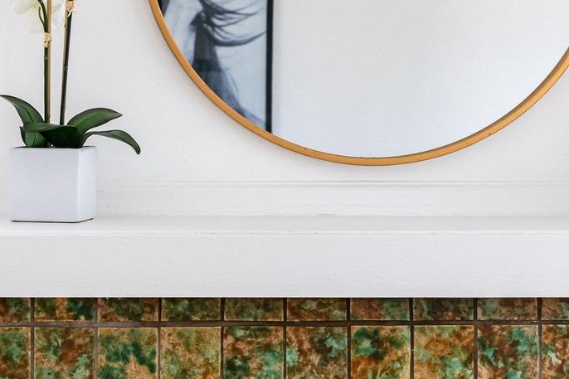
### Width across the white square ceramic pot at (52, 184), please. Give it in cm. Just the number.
13.7

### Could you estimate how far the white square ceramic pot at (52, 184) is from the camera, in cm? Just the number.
192.5

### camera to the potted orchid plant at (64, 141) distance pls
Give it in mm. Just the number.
1944

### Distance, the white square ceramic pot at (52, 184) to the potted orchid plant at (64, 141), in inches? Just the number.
2.9

